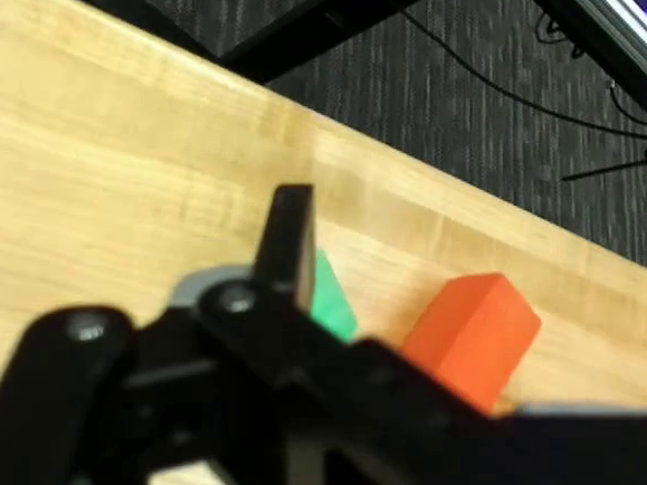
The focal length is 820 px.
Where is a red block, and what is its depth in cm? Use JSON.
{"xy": [475, 330], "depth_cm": 38.1}
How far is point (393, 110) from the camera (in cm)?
170.3
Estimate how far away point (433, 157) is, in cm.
175.0
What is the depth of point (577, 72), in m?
2.038
